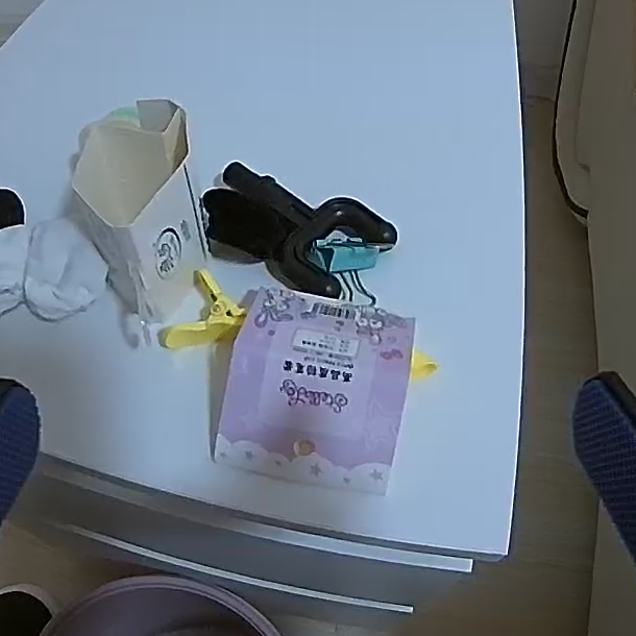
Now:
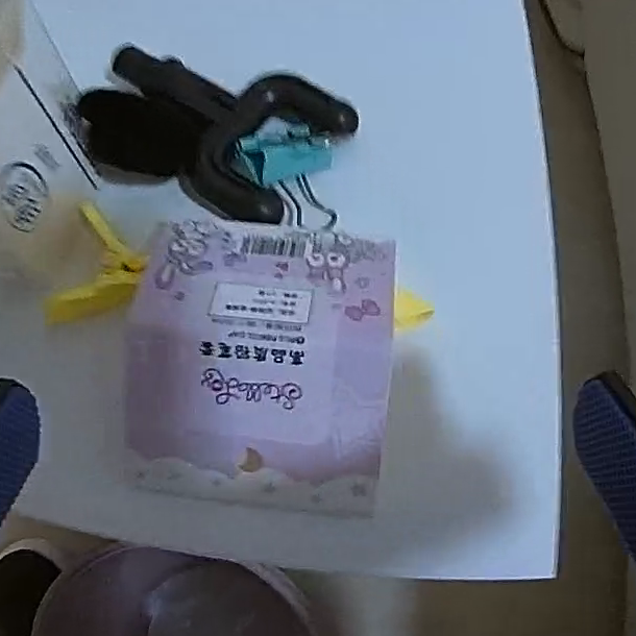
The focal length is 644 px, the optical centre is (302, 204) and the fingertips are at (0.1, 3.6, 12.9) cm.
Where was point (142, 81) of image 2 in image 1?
[245, 190]
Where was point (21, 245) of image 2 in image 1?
[156, 287]
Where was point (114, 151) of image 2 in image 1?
[224, 234]
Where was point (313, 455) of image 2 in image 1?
[350, 446]
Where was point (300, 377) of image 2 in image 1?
[347, 391]
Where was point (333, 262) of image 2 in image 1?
[373, 325]
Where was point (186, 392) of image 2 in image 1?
[268, 395]
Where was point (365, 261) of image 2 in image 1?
[395, 327]
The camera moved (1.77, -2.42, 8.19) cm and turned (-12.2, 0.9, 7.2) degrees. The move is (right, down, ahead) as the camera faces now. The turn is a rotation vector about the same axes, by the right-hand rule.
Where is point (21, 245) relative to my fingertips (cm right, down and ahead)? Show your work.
In image 1: (156, 287)
Lens distortion: too large to triangulate
Estimated depth ~ 16.3 cm
Right of the camera ~ -7.6 cm
Down from the camera ~ 1.1 cm
From the fingertips = (right, down, depth) - fingertips = (-7.6, 1.1, 16.3) - (0.1, 3.6, 12.9) = (-7.7, -2.5, 3.4) cm
Between the fingers? no
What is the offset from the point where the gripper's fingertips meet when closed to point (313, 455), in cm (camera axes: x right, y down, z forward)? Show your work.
In image 1: (350, 446)
Lens distortion: large, but it has little effect on this depth
With the camera's turn undone = (350, 446) rotated by (12.2, -0.9, -7.2) degrees = (358, 292)
Disparity in y = 292 - 455 = -163 px
Pixels from centre = 292 - 204 = 88 px
Depth = (focal length * move down - pixels from centre * move ahead) / disparity = (644 * (-2.42) - 88 * 8.19) / (-163) = (-1558.48 - 720.72) / (-163) = -2279.2 / (-163) = 14.0 cm
Right of the camera ~ 0.3 cm
Down from the camera ~ 5.8 cm
From the fingertips = (right, down, depth) - fingertips = (0.3, 5.8, 14.0) - (0.1, 3.6, 12.9) = (0.2, 2.2, 1.1) cm
Between the fingers? no
